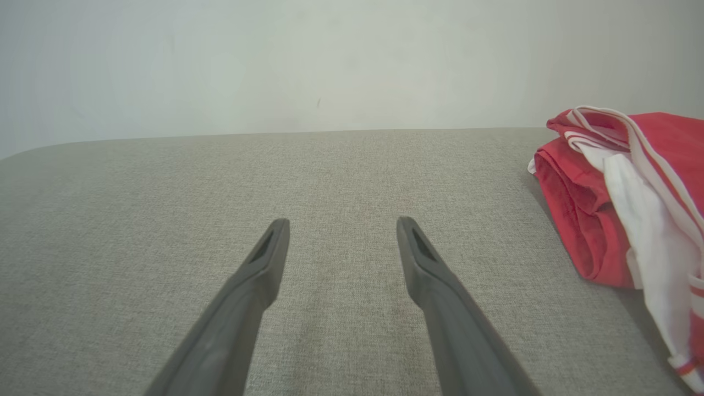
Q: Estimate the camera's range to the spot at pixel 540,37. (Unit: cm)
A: It's 46 centimeters away.
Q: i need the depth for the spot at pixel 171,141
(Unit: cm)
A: About 39 centimeters.
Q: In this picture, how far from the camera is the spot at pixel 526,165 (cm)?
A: About 28 centimeters from the camera.
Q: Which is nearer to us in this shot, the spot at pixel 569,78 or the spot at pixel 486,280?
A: It's the spot at pixel 486,280.
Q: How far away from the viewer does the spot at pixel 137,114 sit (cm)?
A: The camera is 59 centimeters from the spot at pixel 137,114.
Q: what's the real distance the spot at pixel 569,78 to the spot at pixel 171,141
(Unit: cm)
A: 69 centimeters
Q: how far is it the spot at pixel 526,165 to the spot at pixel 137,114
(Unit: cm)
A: Looks like 75 centimeters.
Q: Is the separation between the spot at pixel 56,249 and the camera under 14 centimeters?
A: No
